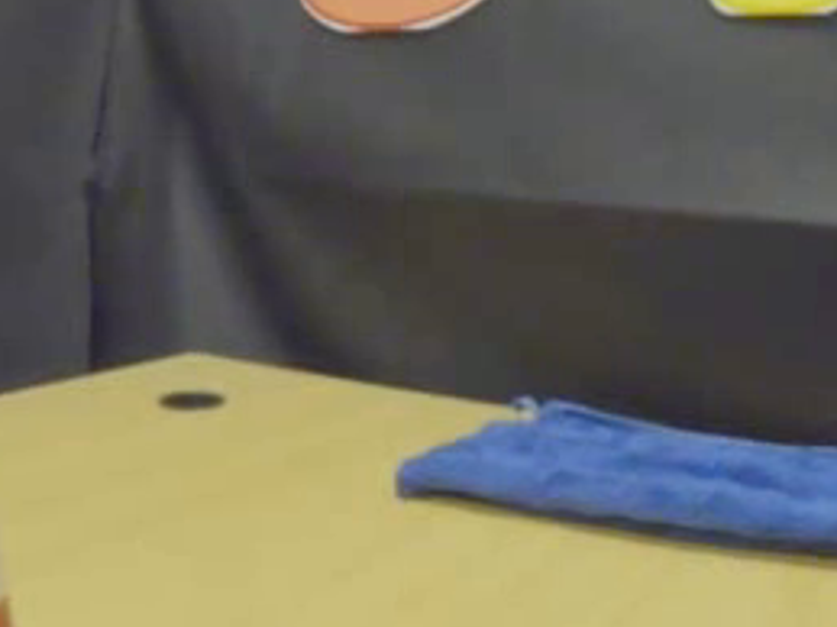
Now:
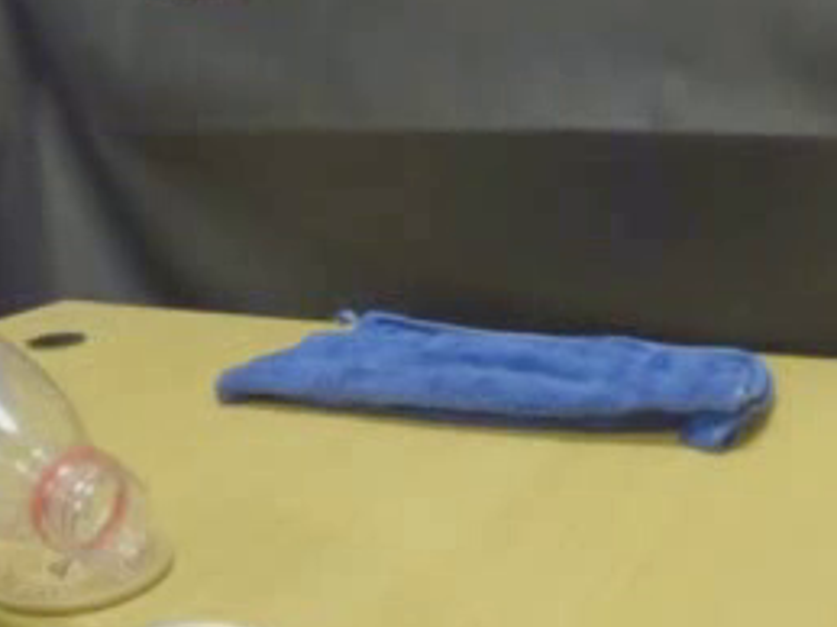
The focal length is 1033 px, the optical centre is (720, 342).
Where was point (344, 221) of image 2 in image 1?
[523, 295]
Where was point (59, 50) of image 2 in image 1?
[203, 81]
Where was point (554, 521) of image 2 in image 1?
out of view
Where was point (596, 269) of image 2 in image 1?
[806, 368]
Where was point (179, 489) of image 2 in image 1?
[380, 606]
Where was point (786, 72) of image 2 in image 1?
out of view
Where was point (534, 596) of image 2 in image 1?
out of view
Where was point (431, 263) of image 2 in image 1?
[620, 348]
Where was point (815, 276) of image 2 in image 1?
out of view
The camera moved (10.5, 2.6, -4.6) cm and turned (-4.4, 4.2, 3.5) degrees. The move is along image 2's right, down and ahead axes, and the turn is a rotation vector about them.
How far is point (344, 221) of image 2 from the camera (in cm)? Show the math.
Same point in image 1: (523, 295)
Lens distortion: too large to triangulate
Depth ≈ 87.1 cm
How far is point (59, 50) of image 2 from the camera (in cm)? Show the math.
Same point in image 1: (203, 81)
Lens distortion: too large to triangulate
Depth ≈ 92.2 cm
